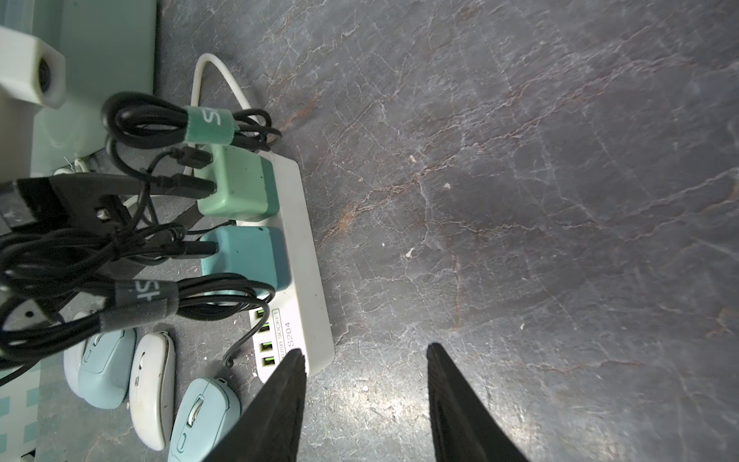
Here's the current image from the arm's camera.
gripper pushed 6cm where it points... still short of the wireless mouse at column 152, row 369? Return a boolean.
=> True
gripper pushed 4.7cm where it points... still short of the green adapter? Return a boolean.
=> True
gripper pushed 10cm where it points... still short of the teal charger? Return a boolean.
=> False
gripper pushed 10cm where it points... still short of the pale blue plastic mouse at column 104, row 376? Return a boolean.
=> True
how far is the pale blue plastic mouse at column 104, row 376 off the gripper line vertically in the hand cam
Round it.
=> Down by 20cm.
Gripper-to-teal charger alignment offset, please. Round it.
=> Left by 7cm, then up by 0cm.
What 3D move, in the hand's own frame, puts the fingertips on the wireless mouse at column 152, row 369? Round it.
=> Left by 22cm, then down by 16cm, then forward by 11cm.
